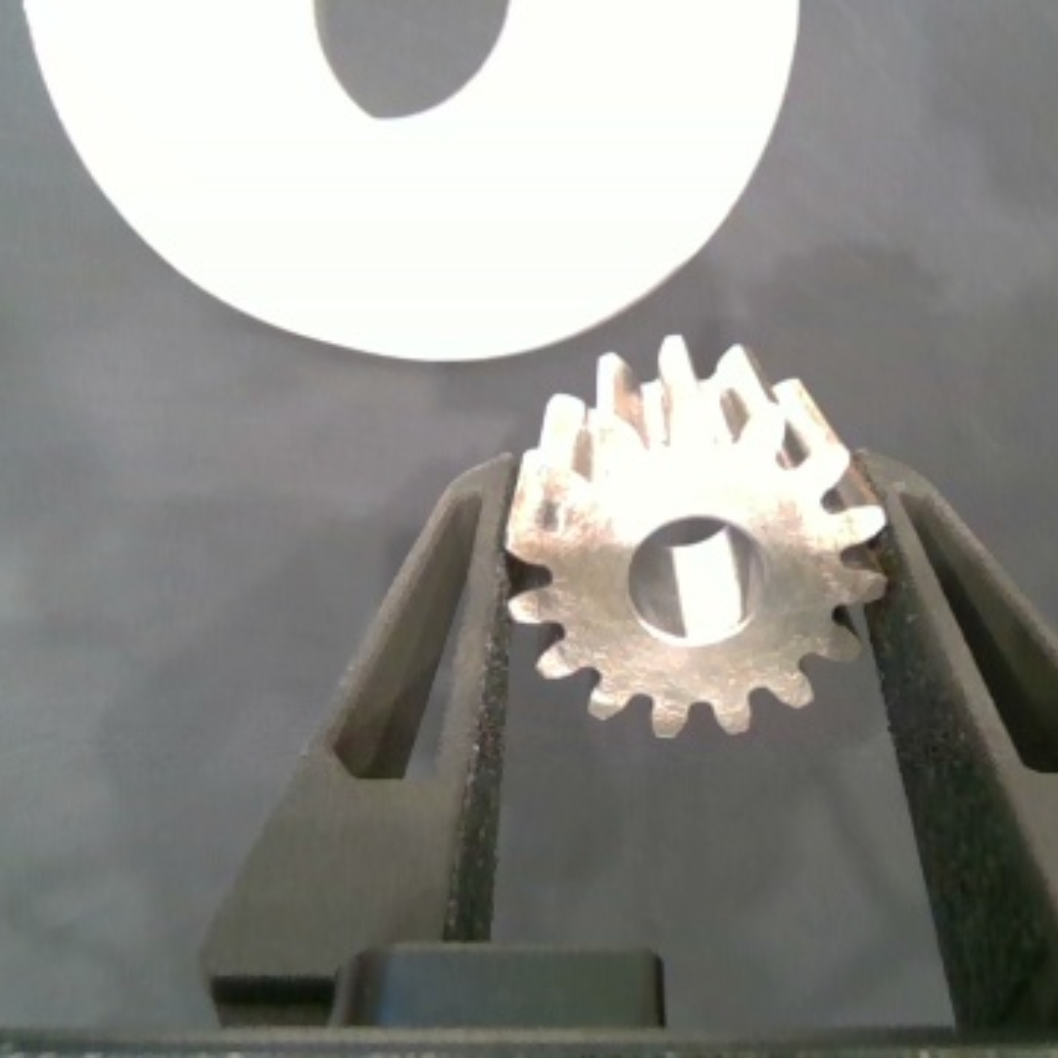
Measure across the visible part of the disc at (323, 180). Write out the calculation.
Actual size ≈ 13.0 cm
Edges: (95, 180), (747, 180)
Apparent size = 747 − 95 = 652 px
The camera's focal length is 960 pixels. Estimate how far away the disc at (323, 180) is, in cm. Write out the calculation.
Depth = focal length × actual size ÷ apparent size = 960 × 13.0 ÷ 652 = 19.1 cm
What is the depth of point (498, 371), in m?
0.203
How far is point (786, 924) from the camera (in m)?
0.226
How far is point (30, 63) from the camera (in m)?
0.196
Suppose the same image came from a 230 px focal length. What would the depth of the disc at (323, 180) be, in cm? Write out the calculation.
Depth = focal length × actual size ÷ apparent size = 230 × 13.0 ÷ 652 = 4.6 cm
